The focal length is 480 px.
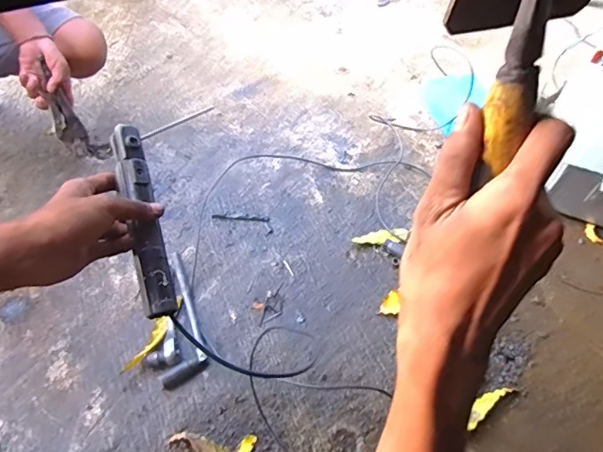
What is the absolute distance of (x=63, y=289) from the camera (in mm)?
817

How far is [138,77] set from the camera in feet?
4.228

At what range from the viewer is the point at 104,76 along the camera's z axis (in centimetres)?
127.6

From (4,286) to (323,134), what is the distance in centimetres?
87.2

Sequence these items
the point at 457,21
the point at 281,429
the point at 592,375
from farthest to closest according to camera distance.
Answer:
the point at 592,375 → the point at 281,429 → the point at 457,21

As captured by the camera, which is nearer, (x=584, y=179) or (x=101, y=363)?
(x=101, y=363)

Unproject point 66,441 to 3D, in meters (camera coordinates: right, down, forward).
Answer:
(-0.339, 0.310, 0.676)

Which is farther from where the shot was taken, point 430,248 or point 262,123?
point 262,123

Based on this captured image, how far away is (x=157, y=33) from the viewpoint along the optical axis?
1494mm

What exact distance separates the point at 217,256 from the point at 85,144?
1.438 ft

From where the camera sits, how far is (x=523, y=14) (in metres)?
0.226

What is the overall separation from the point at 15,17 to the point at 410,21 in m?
1.172

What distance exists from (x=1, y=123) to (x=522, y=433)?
1.234 metres

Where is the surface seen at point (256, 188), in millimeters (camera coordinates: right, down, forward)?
(-96, -80, 1003)

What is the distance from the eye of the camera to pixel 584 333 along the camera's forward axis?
0.865 metres

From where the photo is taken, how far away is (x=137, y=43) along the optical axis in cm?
143.0

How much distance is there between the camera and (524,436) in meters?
0.753

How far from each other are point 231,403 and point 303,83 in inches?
34.59

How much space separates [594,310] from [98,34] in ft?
3.720

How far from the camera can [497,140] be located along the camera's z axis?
252 mm

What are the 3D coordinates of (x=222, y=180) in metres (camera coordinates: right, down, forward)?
(-0.167, -0.096, 1.000)

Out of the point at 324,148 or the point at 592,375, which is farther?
the point at 324,148

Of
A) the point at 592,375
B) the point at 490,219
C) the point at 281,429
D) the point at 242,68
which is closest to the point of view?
the point at 490,219
